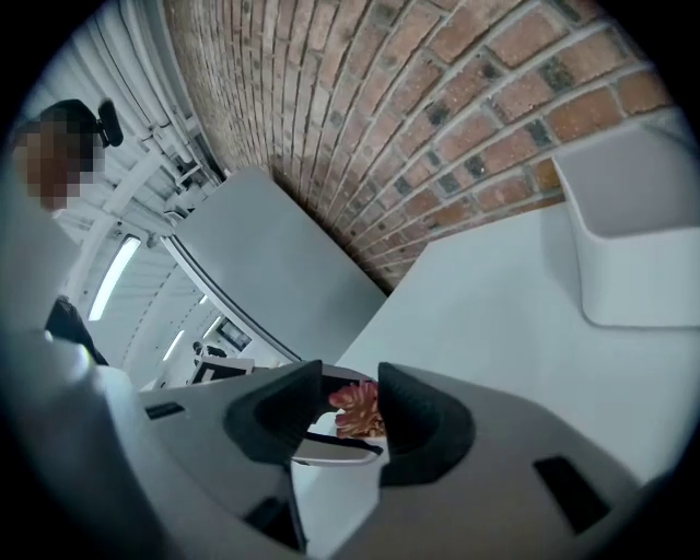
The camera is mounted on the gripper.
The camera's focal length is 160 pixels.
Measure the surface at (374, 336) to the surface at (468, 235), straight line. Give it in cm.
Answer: 29.6 cm.
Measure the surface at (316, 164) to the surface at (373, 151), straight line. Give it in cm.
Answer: 25.7 cm.
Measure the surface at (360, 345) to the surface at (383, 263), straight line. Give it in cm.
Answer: 47.4 cm.
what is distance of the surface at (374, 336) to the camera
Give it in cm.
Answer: 31.9 cm.
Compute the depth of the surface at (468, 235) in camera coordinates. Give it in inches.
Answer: 12.2 in.
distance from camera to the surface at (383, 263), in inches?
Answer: 28.9 in.
